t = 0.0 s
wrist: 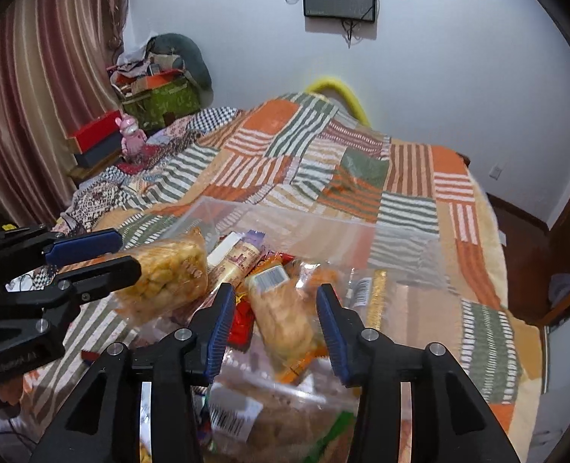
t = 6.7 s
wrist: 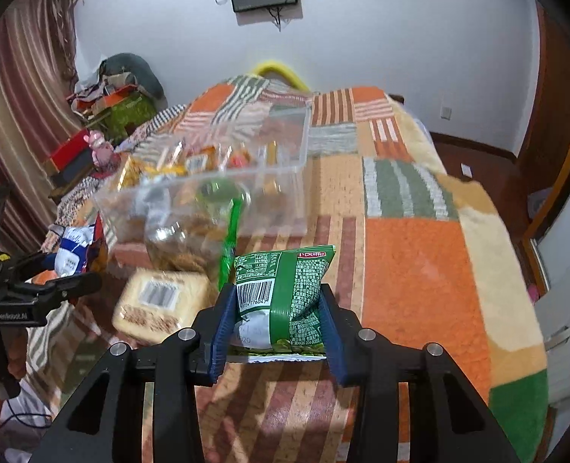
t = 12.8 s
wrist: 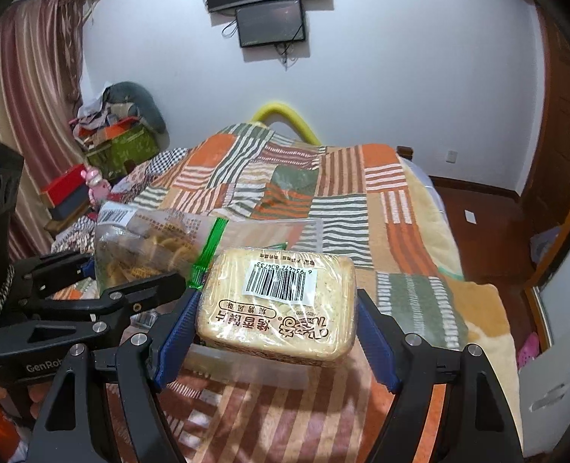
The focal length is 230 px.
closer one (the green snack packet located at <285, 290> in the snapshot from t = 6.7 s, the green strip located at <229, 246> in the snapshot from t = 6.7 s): green snack packet
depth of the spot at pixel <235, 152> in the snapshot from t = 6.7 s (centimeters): 27.2
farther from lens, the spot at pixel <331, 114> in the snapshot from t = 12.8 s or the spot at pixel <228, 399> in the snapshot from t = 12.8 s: spot at pixel <331, 114> in the snapshot from t = 12.8 s
